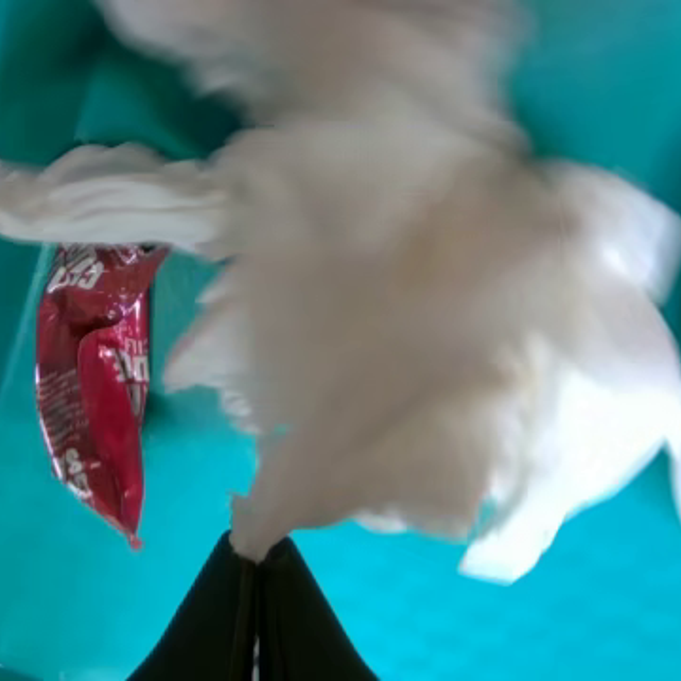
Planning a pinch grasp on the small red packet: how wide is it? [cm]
Roughly 2.5 cm.
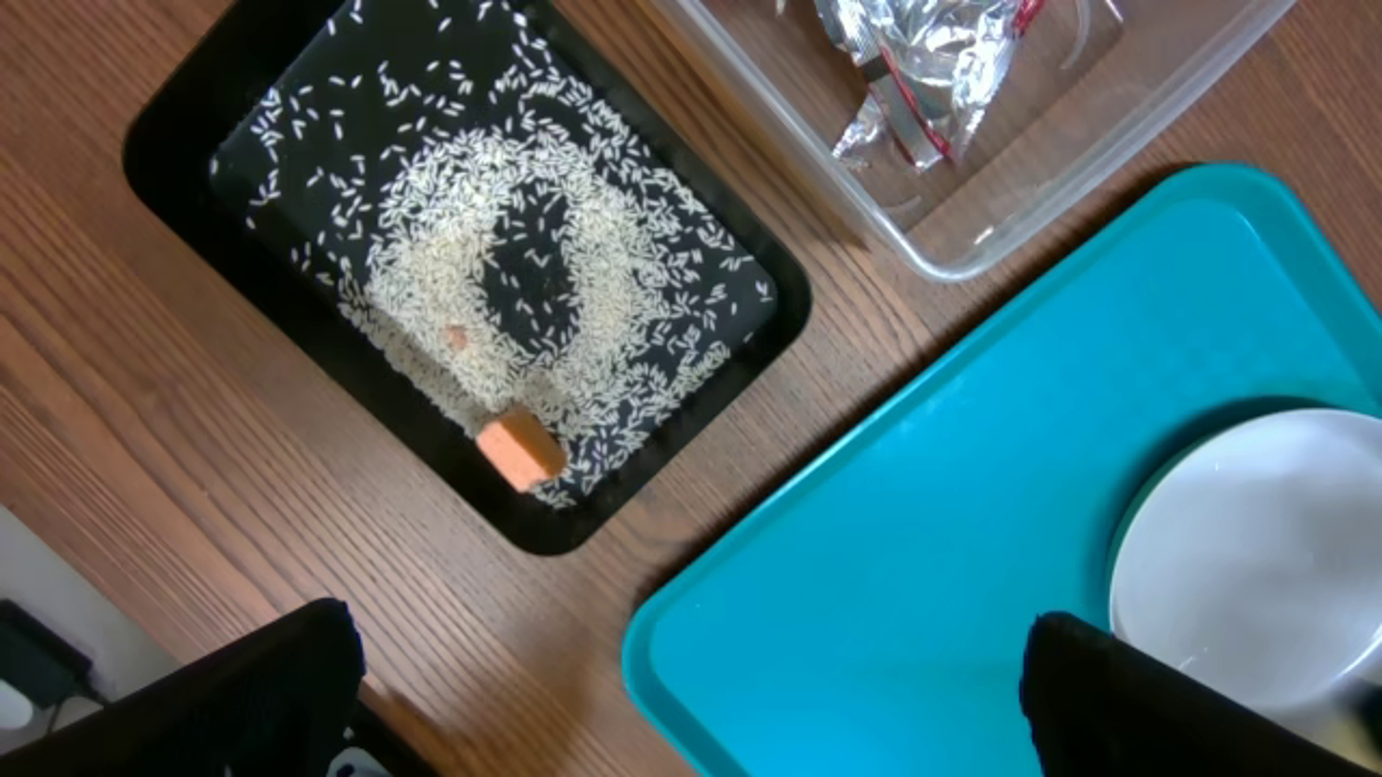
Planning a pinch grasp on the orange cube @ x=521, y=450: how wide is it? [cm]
Roughly 3.6 cm.
